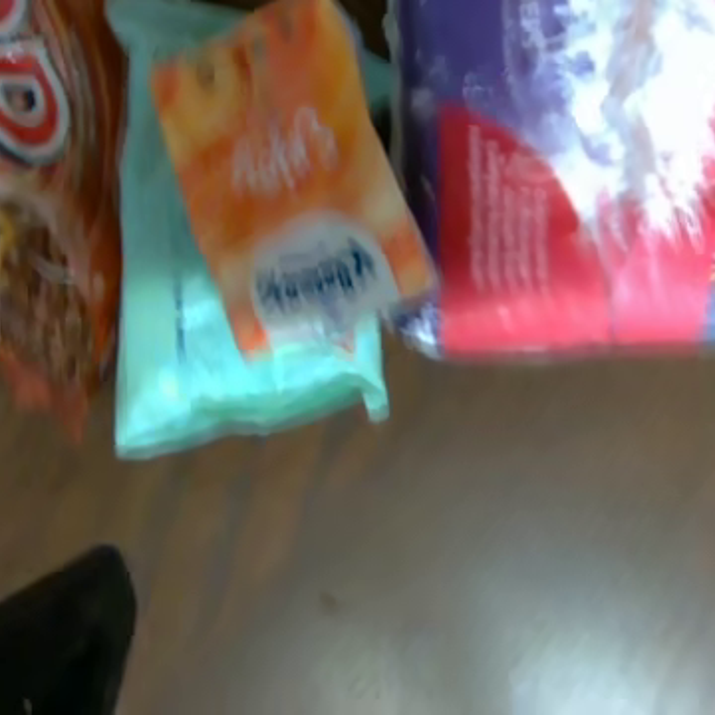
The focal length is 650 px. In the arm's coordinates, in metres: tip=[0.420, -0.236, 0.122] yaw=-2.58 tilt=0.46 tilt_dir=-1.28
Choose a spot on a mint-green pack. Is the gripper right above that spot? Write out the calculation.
Mint-green pack: at (199, 396)
Where the gripper would land: (391, 461)
Error right in the image ~ -0.056 m
Error up in the image ~ 0.024 m
Image right, in the arm's axes = (cos(yaw), sin(yaw)) = (cos(-2.58), sin(-2.58)) = (-0.846, -0.533)
Image up, in the arm's axes = (-sin(yaw), cos(yaw)) = (0.533, -0.846)
Move = error right * image right + error up * image up = -0.056 * (-0.846, -0.533) + 0.024 * (0.533, -0.846) = (0.060, 0.010) m
Goal = tip + move = (0.420, -0.236) + (0.060, 0.010) = (0.480, -0.226) m
Length of the move = sqrt(0.060**2 + 0.010**2) = 0.061 m
Lined up (within 0.02 m)? 0.061 >= 0.02, so no
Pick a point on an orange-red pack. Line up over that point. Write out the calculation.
Orange-red pack: at (310, 241)
Where the gripper would land: (391, 461)
Error right in the image ~ -0.024 m
Error up in the image ~ 0.062 m
Image right, in the arm's axes = (cos(yaw), sin(yaw)) = (cos(-2.58), sin(-2.58)) = (-0.846, -0.533)
Image up, in the arm's axes = (-sin(yaw), cos(yaw)) = (0.533, -0.846)
Move = error right * image right + error up * image up = -0.024 * (-0.846, -0.533) + 0.062 * (0.533, -0.846) = (0.053, -0.040) m
Goal = tip + move = (0.420, -0.236) + (0.053, -0.040) = (0.473, -0.276) m
Length of the move = sqrt(0.053**2 + (-0.040)**2) = 0.066 m
Lined up already (within 0.02 m)? 0.066 >= 0.02, so no
